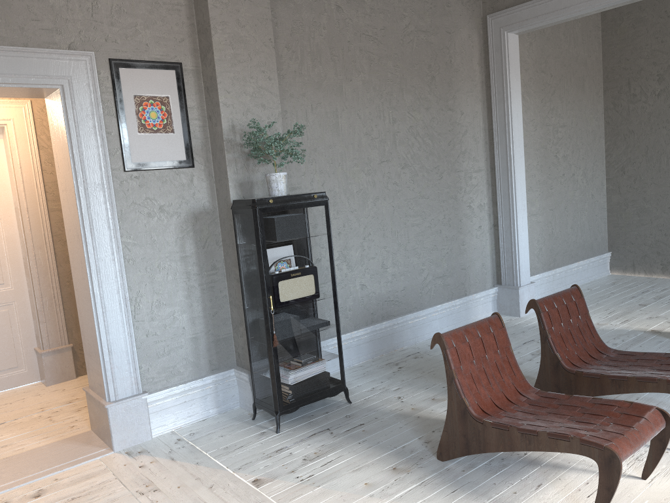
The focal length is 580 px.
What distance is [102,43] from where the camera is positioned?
3.45 metres

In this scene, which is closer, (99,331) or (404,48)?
(99,331)

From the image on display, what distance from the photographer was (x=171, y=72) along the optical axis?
372 centimetres

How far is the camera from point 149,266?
369 centimetres

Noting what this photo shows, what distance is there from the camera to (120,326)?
11.7 ft

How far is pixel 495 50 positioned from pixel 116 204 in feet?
12.6

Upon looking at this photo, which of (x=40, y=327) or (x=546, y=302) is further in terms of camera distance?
(x=40, y=327)

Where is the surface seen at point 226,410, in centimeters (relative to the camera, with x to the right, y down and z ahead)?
(-94, 111, 405)

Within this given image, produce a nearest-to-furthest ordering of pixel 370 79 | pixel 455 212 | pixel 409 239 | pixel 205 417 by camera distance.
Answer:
1. pixel 205 417
2. pixel 370 79
3. pixel 409 239
4. pixel 455 212

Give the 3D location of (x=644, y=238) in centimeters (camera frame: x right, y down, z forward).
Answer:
(351, -17, 714)

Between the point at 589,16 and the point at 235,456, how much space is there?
6435mm

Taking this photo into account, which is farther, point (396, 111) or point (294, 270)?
point (396, 111)

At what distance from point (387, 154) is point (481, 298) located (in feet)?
6.09

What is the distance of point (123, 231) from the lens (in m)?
3.58

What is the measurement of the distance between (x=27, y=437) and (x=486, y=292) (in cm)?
412

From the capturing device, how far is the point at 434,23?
5264mm

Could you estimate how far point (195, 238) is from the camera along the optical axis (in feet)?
12.7

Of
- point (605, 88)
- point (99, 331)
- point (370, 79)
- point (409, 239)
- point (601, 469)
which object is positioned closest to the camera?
point (601, 469)

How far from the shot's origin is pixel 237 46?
380cm

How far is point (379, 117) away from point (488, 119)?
147 centimetres

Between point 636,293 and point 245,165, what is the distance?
15.3ft

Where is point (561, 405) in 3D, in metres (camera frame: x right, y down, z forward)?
(1.01, 0.77, 2.91)

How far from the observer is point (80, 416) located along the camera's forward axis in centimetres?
421
